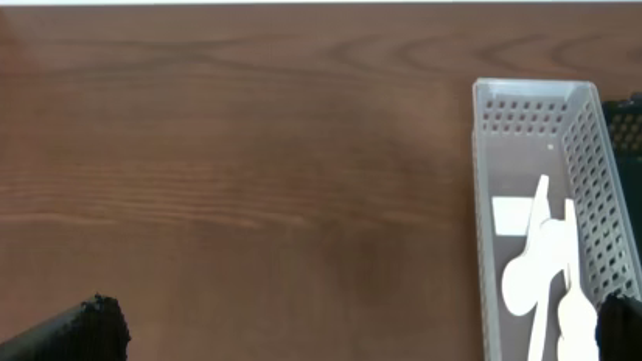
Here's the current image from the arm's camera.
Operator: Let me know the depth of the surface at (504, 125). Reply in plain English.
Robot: The depth is 55.6 cm.
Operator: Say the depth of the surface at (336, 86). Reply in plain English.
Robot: About 63.8 cm from the camera.
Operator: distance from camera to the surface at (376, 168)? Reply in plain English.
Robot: About 57.5 cm.
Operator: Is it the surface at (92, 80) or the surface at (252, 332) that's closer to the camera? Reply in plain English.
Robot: The surface at (252, 332) is the nearer one.
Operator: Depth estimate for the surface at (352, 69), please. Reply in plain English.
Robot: Looks like 65.1 cm.
